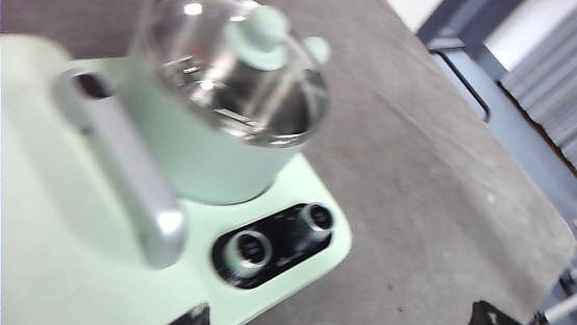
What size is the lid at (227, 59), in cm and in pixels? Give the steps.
True size ≈ 15.5 cm
Opposite edges: (139, 20), (326, 103)
Size in the image = √((326 - 139)² + (103 - 20)²) = 205 px
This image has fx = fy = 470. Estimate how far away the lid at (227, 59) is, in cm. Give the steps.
Distance = focal length × true size / size in the image = 470 × 15.5 / 205 = 35.5 cm
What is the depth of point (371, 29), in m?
0.885
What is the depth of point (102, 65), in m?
0.401
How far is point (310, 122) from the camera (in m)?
0.388
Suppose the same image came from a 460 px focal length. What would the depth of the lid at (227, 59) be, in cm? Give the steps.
Distance = focal length × true size / size in the image = 460 × 15.5 / 205 = 34.8 cm
